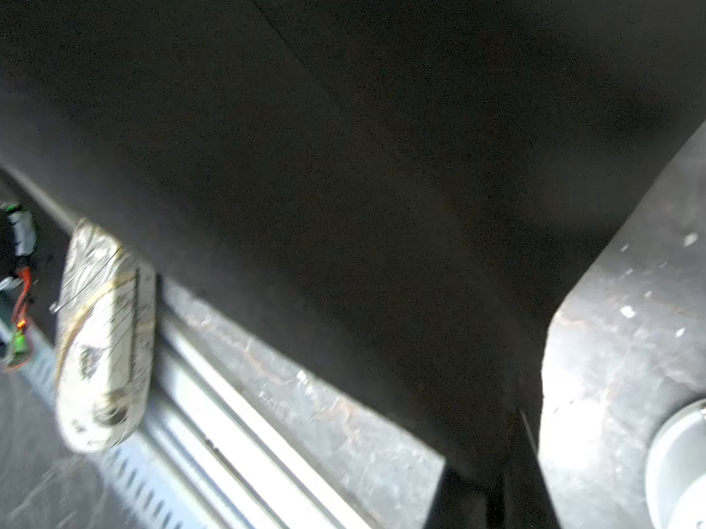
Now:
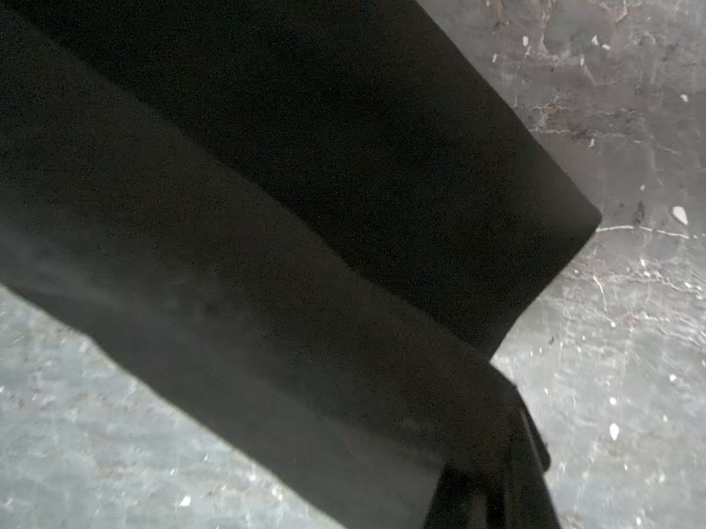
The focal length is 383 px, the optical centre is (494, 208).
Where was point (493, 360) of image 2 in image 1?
[679, 161]
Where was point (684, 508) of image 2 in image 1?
out of view
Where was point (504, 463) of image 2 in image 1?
on the gripper
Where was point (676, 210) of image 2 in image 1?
out of view
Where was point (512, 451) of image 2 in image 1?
on the gripper
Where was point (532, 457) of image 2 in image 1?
on the gripper
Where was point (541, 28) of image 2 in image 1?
out of view
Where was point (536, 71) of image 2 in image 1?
out of view
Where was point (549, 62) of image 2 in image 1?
out of view
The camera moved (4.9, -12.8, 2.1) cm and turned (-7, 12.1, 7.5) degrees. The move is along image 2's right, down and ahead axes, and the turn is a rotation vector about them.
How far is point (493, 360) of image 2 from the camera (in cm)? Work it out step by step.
In image 1: (679, 161)
Lens distortion: small, but non-square pixels can throw off triangulation
Depth ≈ 18.9 cm
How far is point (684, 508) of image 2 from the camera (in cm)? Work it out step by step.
In image 1: out of view, so can't triangulate
Depth ≈ 19.3 cm
